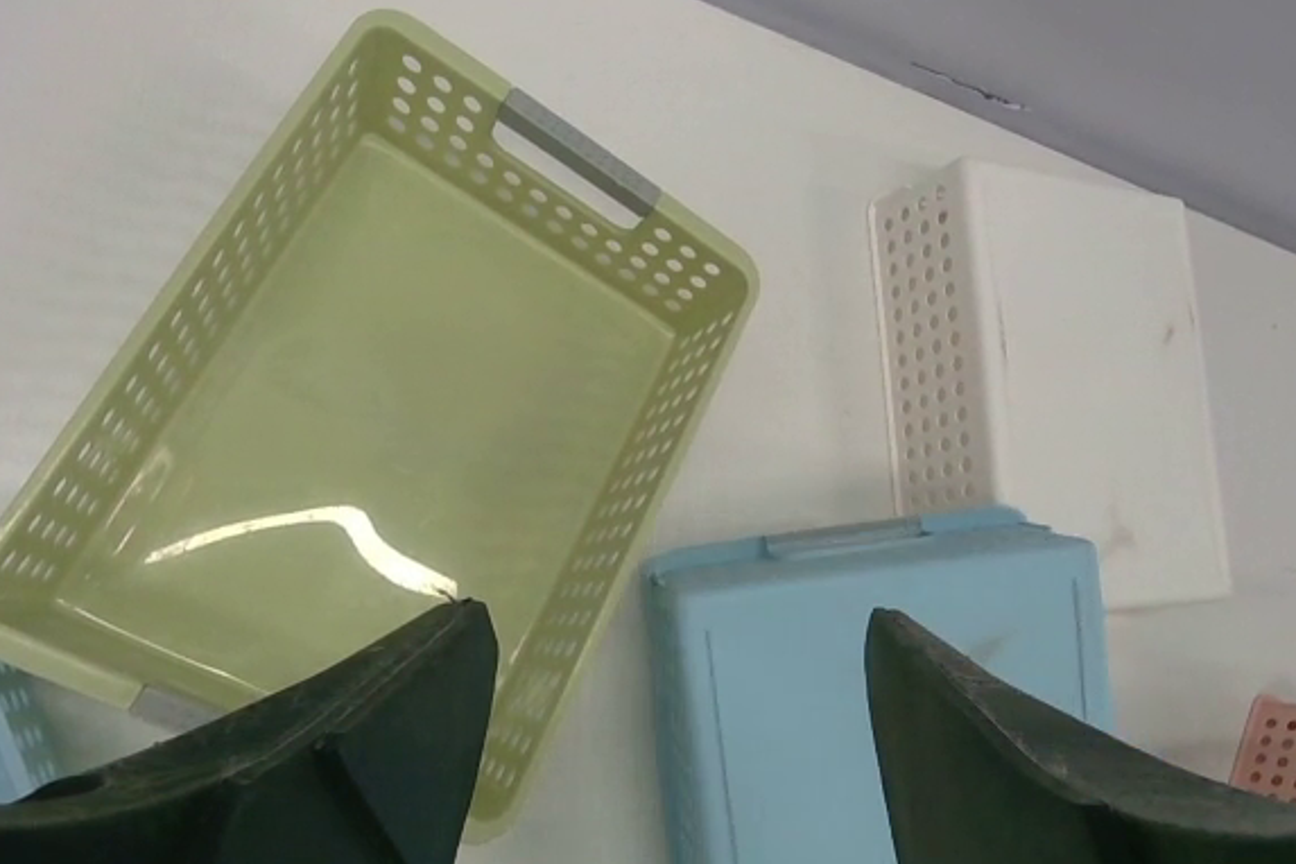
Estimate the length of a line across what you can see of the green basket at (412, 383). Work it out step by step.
True size ≈ 21.1 cm
Edges: (154, 303), (606, 608)
Size in pixels = √((606 − 154)² + (608 − 303)²) = 545 px
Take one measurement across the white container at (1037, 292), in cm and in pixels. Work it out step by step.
True size ≈ 20.5 cm
Edges: (890, 403), (1202, 366)
Size in pixels = √((1202 − 890)² + (403 − 366)²) = 314 px
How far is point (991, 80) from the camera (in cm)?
61.4
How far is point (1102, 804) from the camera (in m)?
0.07
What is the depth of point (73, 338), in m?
0.38
